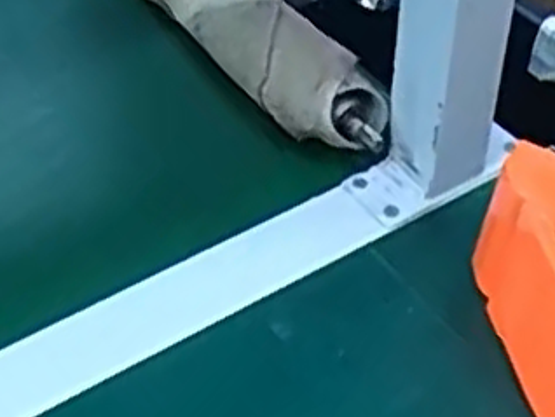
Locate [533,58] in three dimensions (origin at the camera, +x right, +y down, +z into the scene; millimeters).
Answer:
(226, -133, 977)

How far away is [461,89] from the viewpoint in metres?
0.528

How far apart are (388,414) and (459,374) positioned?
1.55 inches

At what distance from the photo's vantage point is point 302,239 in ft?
1.833

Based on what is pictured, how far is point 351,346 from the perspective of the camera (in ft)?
1.688

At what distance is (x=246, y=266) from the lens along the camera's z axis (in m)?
0.546

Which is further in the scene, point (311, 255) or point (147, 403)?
point (311, 255)

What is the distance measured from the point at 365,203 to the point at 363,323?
7.9 cm

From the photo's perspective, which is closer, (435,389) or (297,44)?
(435,389)

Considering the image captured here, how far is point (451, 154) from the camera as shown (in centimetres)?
56.3

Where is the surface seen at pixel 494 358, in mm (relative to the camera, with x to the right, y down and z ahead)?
(99, 68, 511)

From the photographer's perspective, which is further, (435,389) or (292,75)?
(292,75)

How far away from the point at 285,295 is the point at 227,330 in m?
0.034

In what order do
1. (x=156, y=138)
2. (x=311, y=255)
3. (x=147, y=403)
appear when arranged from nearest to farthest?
1. (x=147, y=403)
2. (x=311, y=255)
3. (x=156, y=138)

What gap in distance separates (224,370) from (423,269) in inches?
4.45

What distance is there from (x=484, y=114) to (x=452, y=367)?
130 millimetres

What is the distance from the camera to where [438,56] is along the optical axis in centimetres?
51.2

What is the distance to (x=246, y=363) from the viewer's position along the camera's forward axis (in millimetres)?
506

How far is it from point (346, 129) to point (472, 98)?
0.256 feet

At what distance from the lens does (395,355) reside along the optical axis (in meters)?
0.510

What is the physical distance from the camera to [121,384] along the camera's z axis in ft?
1.634

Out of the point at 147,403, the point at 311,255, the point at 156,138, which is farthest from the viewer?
the point at 156,138

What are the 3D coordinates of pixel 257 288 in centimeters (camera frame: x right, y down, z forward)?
(-1.0, 3.9, 53.7)
